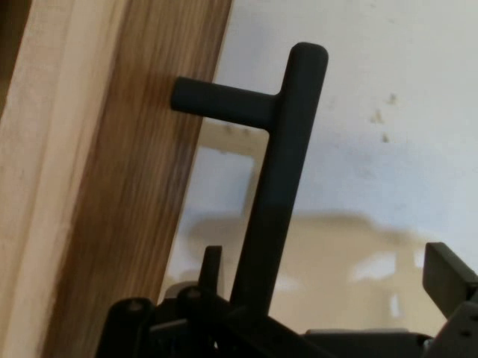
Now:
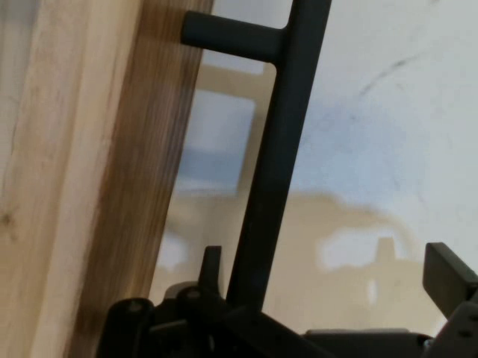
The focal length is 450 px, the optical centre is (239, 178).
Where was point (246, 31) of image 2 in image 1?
moved
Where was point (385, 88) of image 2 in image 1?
out of view
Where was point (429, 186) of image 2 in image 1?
out of view
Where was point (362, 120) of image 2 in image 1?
out of view
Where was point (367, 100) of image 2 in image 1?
out of view
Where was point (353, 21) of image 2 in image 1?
out of view
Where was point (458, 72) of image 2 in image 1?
out of view
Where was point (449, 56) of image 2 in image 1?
out of view
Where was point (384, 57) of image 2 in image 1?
out of view
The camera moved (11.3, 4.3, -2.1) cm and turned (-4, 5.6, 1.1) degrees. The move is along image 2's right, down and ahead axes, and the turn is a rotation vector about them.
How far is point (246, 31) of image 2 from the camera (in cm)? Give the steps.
Match in image 1: it moved, so can't triangulate
Depth by eye: about 15.8 cm
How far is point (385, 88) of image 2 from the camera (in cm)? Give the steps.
Match in image 1: out of view, so can't triangulate
Depth by eye: about 24.3 cm
